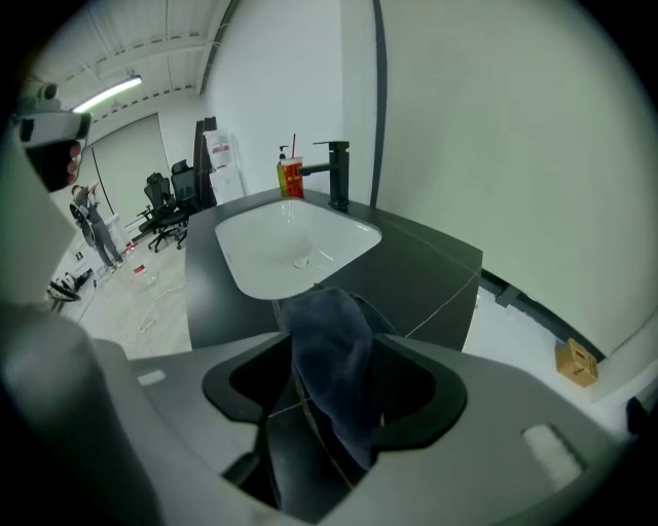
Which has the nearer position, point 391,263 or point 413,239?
point 391,263

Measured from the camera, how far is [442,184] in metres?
0.477

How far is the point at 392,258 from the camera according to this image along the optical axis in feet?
0.794

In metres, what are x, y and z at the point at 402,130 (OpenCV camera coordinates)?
(0.276, -0.520, 0.474)

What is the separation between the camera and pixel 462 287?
187mm

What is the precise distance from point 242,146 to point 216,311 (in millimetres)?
1652

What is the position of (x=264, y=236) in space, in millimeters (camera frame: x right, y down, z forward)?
(-197, -71, 421)

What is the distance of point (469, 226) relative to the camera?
1.537 ft

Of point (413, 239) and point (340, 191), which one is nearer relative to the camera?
point (413, 239)

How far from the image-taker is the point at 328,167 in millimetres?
353

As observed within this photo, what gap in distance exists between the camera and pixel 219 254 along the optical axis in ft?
0.838

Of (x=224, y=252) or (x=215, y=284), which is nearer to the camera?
(x=215, y=284)

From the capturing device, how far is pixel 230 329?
5.77 inches

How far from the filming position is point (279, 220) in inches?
18.92

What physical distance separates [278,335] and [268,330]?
82mm

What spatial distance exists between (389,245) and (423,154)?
49.5 centimetres

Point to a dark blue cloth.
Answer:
[330,338]

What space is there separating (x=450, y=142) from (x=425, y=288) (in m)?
0.561
